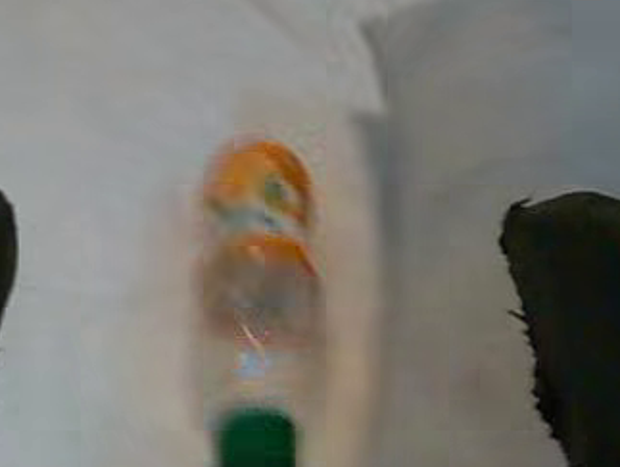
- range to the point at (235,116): 48.9 cm.
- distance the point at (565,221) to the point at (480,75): 22.2 cm.
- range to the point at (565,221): 9.9 cm.
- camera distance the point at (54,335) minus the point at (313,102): -18.2 cm.
